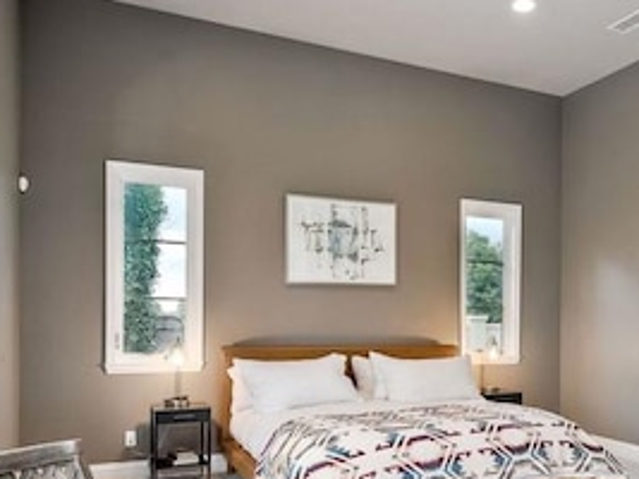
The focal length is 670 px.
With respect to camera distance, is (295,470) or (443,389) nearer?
(295,470)

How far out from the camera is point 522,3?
15.8ft

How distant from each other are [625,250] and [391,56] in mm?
2634

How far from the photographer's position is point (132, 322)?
5.31 meters

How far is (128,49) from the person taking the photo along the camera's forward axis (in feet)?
18.2

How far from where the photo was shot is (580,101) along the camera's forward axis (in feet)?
20.8

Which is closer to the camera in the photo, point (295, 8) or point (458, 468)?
point (458, 468)

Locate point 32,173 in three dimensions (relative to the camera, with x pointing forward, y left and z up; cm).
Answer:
(527, 189, 40)

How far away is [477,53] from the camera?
578 centimetres

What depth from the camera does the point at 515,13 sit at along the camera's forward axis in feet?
16.4

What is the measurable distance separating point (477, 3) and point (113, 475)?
14.1 feet

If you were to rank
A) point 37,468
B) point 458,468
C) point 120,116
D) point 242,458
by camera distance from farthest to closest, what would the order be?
point 120,116 > point 242,458 > point 458,468 > point 37,468

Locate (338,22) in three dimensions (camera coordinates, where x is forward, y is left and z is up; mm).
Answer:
(5445, -207, 1604)

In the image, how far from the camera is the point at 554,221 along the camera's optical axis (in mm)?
6422

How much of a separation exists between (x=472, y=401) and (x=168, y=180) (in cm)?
282

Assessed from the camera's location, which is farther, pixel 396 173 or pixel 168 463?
pixel 396 173

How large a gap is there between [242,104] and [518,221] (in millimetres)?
2643

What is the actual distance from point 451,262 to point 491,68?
69.1 inches

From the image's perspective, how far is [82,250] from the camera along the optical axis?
17.4ft

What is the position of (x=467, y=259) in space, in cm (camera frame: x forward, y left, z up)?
(610, -139, -19)

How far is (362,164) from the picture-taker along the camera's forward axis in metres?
5.93

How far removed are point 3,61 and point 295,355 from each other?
2627mm

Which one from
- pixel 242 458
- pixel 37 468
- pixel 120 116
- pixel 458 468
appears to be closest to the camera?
pixel 37 468
